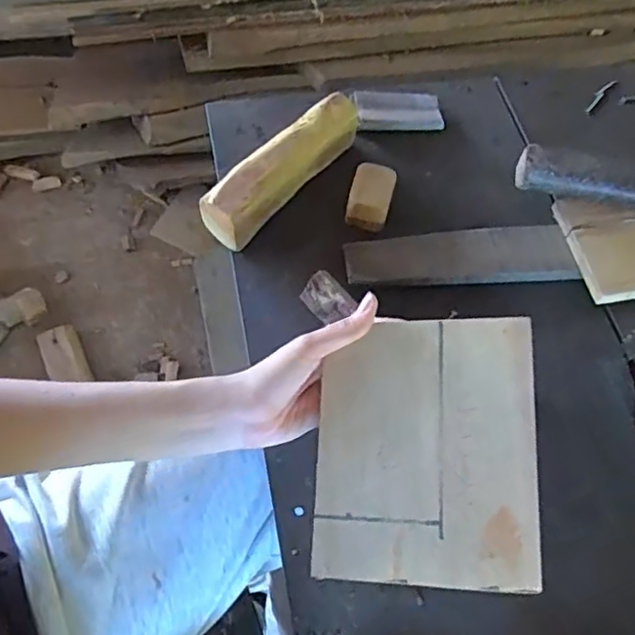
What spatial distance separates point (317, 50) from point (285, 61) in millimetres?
79

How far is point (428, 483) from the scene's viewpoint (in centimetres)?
39.4

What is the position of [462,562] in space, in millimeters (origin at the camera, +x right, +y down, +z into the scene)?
(92, 155, 378)

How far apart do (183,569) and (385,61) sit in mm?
1277

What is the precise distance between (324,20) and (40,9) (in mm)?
604

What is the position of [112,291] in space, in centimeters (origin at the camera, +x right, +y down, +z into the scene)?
(-45.8, -5.9, 134.2)

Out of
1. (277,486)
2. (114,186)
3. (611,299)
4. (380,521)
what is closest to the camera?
(380,521)

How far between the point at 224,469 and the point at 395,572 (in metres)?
0.153

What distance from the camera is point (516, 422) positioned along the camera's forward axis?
15.75 inches

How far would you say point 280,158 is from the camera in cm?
52.0

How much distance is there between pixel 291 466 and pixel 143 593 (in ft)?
0.446

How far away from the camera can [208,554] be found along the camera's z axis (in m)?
0.458

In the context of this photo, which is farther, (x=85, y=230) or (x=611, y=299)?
(x=85, y=230)

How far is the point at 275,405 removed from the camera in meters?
0.407

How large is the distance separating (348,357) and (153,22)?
1.169 m

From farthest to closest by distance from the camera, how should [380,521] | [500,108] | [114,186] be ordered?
[114,186], [500,108], [380,521]

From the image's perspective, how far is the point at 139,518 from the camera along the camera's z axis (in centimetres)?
43.4

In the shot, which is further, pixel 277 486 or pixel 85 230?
pixel 85 230

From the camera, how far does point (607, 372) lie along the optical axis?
1.660 feet

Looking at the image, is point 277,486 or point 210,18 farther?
point 210,18

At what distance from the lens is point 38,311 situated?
1.271 m

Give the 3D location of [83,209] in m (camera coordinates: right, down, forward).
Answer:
(-0.564, -0.261, 1.444)

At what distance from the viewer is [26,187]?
4.731 feet
